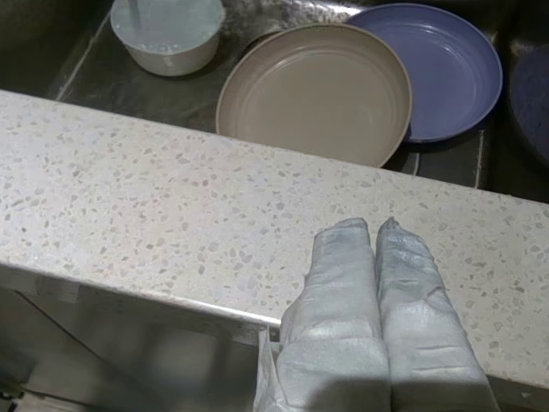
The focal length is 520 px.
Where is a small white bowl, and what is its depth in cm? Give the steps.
Location: (169, 23)
Endpoints: (112, 28), (220, 28)
Size in the image = 220 - 112 = 108 px
Actual size ≈ 11.2 cm
Distance from the camera = focal length · actual size / size in the image = 520 · 11.2 / 108 = 53.9 cm
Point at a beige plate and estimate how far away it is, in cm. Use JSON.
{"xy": [314, 93], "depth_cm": 51.5}
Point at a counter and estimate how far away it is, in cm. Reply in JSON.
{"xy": [44, 188], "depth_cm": 25.7}
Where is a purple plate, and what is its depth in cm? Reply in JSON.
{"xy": [446, 69], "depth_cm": 55.6}
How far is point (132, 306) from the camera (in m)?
0.248
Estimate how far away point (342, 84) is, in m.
0.513
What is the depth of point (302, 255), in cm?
24.8
